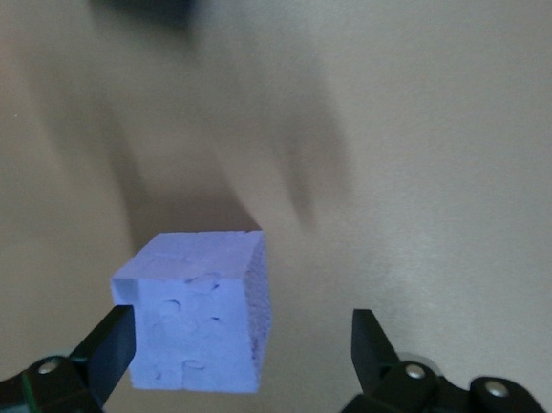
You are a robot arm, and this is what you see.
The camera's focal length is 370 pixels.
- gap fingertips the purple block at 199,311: 21mm
